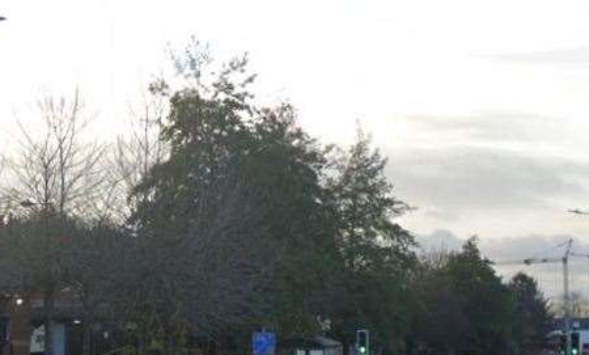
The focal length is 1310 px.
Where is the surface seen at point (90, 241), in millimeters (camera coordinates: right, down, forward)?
(-7297, 2297, 46658)

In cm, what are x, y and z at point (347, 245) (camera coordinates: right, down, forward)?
(302, 389, 7462)

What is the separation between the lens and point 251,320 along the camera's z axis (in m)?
57.7

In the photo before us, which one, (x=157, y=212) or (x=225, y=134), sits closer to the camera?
(x=157, y=212)

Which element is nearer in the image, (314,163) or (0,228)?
(0,228)

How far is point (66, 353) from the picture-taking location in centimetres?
7255

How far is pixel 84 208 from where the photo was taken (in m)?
48.1

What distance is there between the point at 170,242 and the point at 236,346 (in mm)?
20422

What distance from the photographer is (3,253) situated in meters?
47.3

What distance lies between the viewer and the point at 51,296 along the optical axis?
4808 cm

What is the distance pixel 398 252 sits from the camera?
78988 mm

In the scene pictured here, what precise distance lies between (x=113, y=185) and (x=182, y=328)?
7.28 meters

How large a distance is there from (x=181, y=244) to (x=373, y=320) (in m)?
31.0

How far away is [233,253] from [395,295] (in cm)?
2827

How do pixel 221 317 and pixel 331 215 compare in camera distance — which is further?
pixel 331 215

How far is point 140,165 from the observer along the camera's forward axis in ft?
169

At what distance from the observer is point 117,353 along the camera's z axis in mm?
68099

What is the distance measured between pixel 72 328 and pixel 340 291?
15461 mm

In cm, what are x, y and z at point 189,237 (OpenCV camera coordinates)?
(-396, 226, 4897)

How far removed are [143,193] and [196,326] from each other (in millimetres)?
5987

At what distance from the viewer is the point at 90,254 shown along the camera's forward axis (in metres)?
46.4
